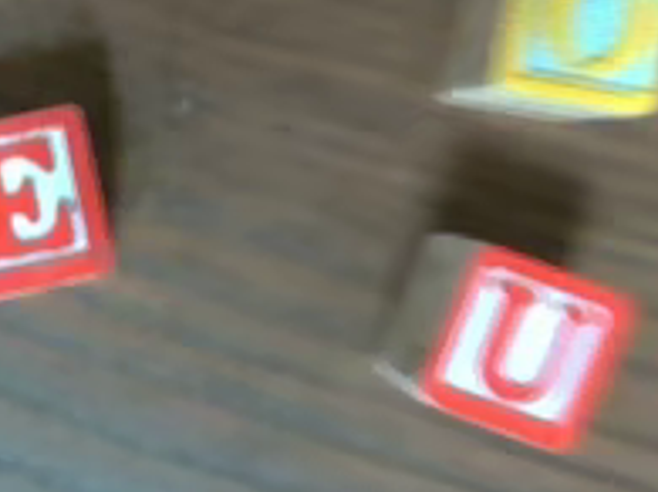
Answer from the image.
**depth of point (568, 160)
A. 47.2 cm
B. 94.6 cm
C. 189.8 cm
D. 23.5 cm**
D

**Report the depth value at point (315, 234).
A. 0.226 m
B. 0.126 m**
A

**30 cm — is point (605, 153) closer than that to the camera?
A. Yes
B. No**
A

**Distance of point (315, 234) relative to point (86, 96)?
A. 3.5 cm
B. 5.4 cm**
B

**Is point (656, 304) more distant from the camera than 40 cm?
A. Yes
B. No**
B

